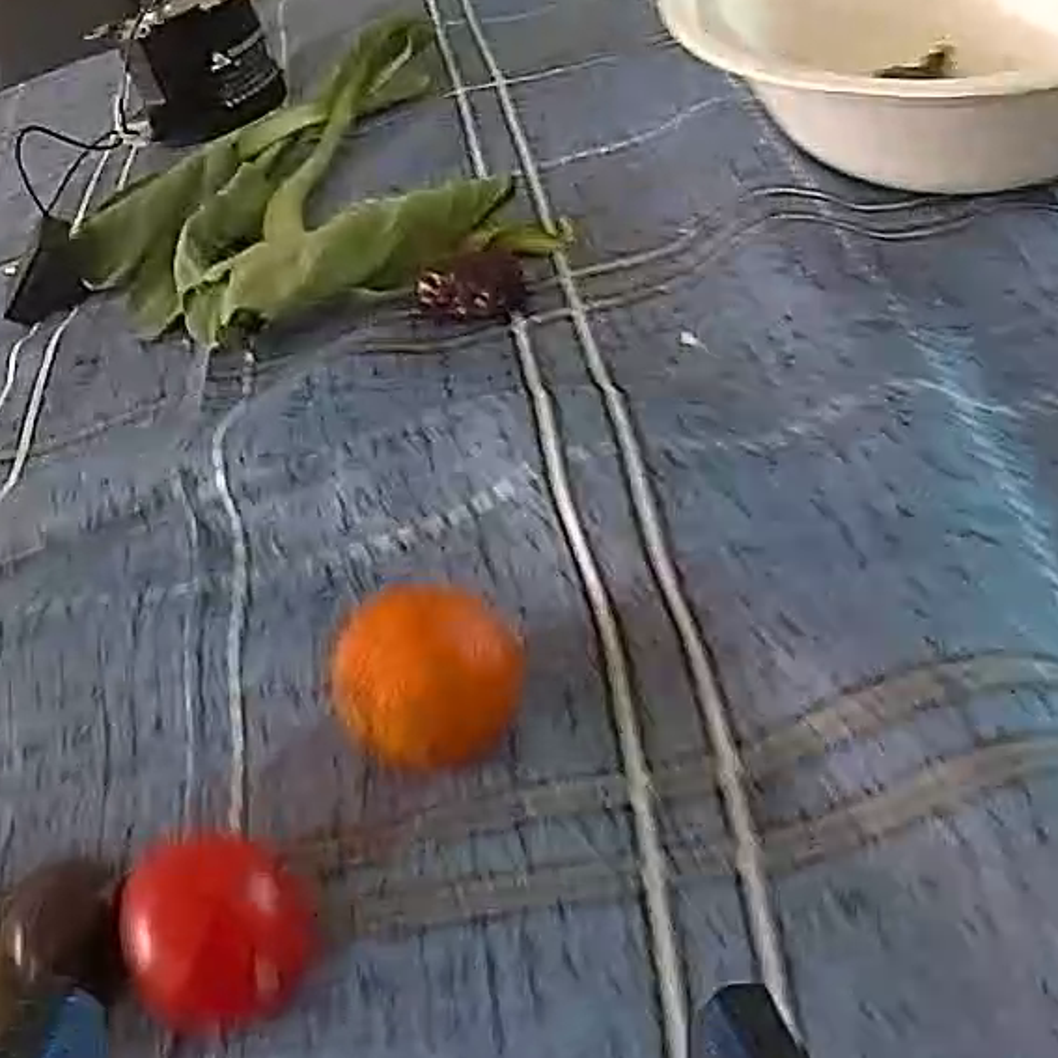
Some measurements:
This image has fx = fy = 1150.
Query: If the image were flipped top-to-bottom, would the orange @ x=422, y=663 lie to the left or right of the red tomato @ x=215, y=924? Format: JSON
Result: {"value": "right"}
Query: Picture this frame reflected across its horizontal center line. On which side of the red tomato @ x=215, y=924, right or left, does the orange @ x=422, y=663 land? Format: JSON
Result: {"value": "right"}
